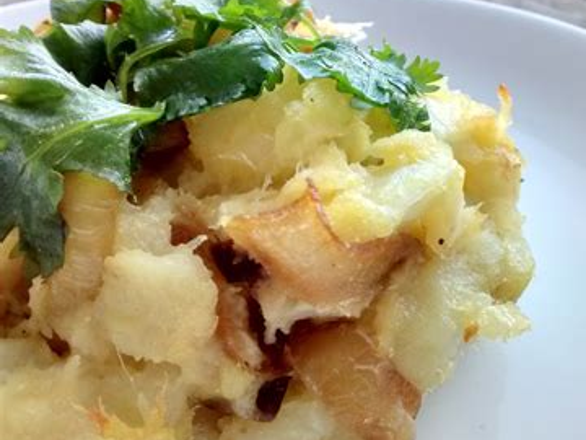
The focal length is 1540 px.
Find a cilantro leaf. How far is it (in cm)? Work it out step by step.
Location: (264, 72)
Edges: (137, 72), (437, 75)
Apparent size = √((437 - 137)² + (75 - 72)²) = 300 px
True size ≈ 4.5 cm
Distance from the camera = focal length · true size / apparent size = 1540 · 4.5 / 300 = 23.1 cm
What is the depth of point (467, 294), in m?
0.233
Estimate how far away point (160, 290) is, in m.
0.213
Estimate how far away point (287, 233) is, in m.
0.212
